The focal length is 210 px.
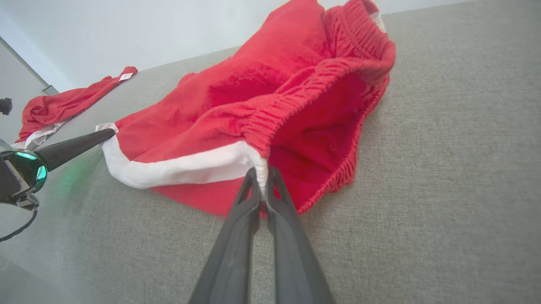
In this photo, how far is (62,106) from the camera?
0.434 m

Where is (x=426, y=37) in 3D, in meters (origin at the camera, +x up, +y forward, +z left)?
(0.146, 0.224, -0.171)

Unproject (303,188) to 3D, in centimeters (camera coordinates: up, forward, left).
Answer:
(-1.4, 14.8, -2.2)

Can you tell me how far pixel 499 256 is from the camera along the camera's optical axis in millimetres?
100

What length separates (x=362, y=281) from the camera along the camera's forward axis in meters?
0.112

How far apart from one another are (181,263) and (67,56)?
1.181 m

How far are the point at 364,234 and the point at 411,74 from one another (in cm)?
15.9

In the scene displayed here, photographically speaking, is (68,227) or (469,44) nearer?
(469,44)

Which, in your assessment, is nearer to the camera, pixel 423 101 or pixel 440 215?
pixel 440 215

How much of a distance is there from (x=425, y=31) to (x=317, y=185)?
0.796ft

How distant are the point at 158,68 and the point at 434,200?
1.847ft

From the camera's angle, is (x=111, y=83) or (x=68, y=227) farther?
(x=111, y=83)

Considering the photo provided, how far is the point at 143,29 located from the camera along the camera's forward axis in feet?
2.177

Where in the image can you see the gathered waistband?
[304, 93]

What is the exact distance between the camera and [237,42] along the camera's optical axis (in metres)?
0.604

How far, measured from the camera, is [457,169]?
5.07 inches

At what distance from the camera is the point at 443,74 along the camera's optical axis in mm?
179

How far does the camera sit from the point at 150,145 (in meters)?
0.229
